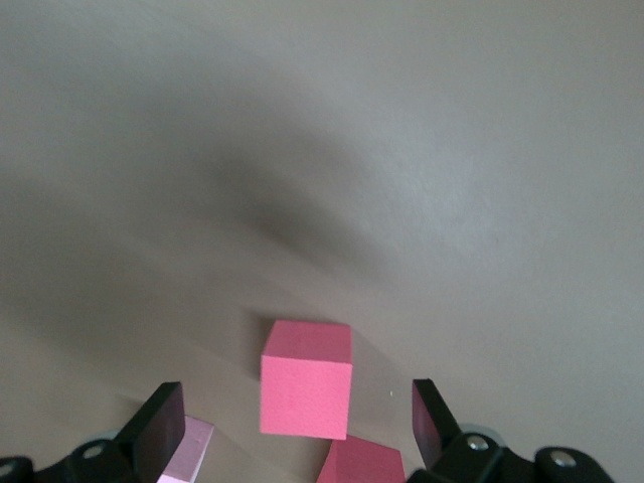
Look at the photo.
[request] what depth is the spot at pixel (x=569, y=246) at
Measure in mm.
[reply] 290
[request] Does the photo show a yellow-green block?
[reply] no
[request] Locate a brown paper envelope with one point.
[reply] not in frame
[request] Which would the camera see as farther away: the red block seen at (x=307, y=379) or the spot at pixel (x=180, y=313)?
[reply] spot at pixel (x=180, y=313)
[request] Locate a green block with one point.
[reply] can't see any green block
[request] How far would I have to move to get from the spot at pixel (x=445, y=204) to the spot at pixel (x=591, y=265) in a straight line in mm?
[reply] 122
